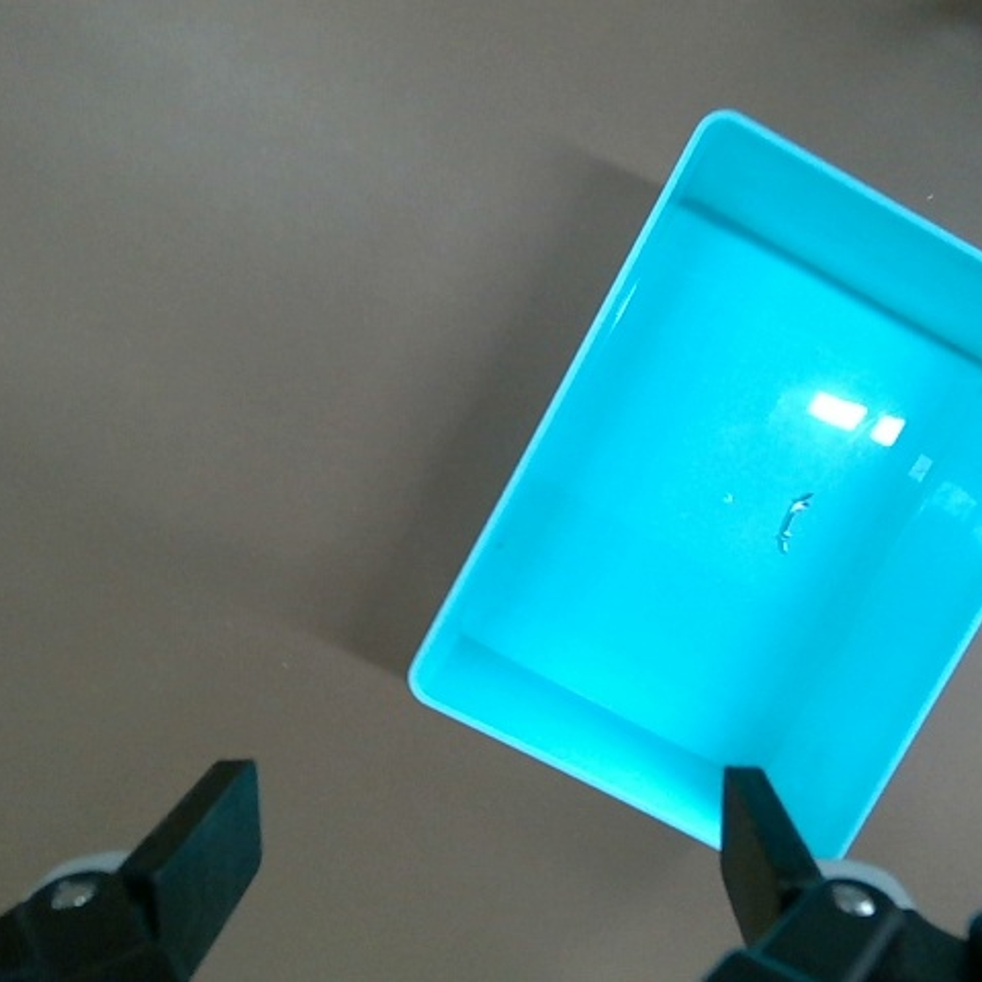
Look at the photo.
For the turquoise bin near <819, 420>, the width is 25.9 cm.
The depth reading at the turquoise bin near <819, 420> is 48.2 cm.
